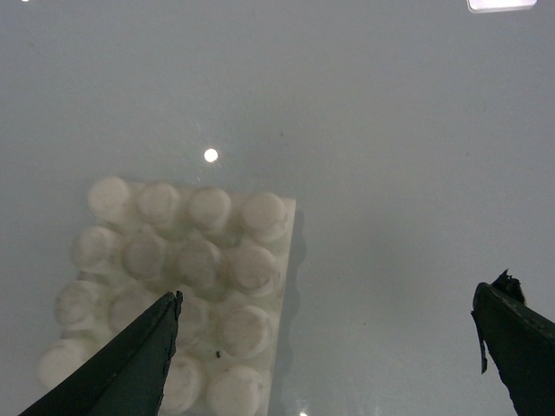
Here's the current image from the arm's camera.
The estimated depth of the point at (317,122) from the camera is 25 cm.
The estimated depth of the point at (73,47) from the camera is 29 cm.
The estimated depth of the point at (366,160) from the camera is 24 cm.
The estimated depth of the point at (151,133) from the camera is 26 cm.
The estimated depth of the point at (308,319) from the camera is 21 cm.
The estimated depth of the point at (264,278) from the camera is 19 cm.
